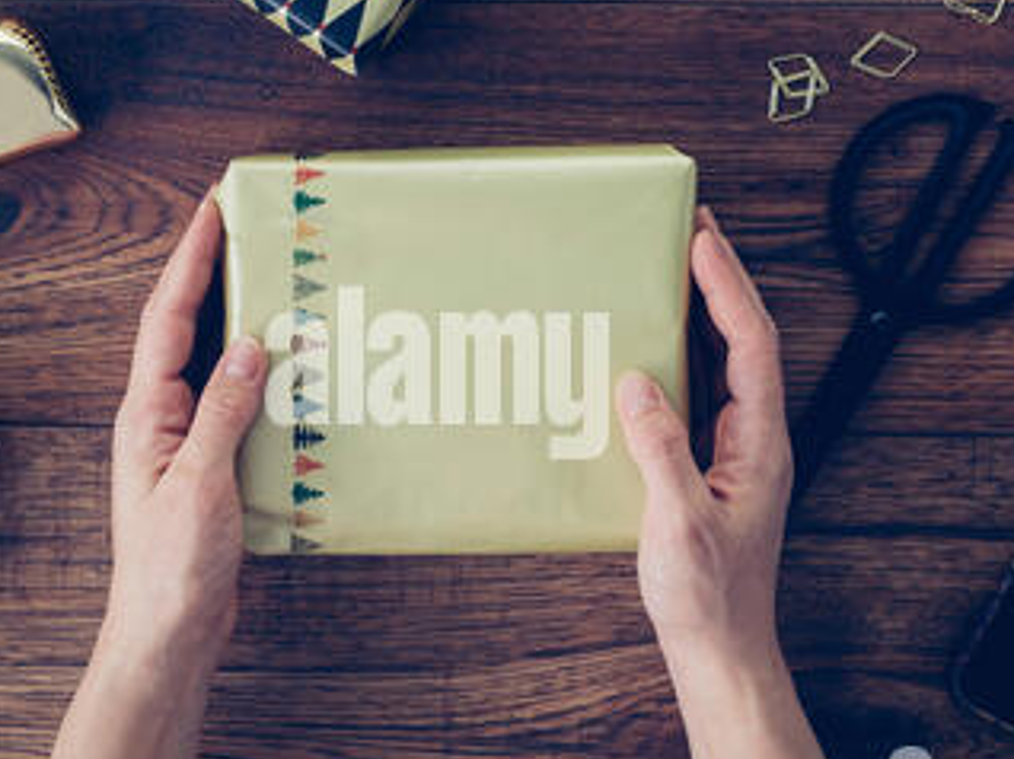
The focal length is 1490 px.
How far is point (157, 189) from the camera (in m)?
0.623
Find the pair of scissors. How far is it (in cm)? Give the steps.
Position in the image: (903, 259)
Edges: (792, 499), (993, 106)
Size in pixels = sqrt((993 - 792)^2 + (499 - 106)^2) = 441 px
True size ≈ 18.3 cm
Distance from the camera = focal length * true size / size in pixels = 1490 * 18.3 / 441 = 61.8 cm
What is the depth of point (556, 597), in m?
0.631
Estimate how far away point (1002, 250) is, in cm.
62.3
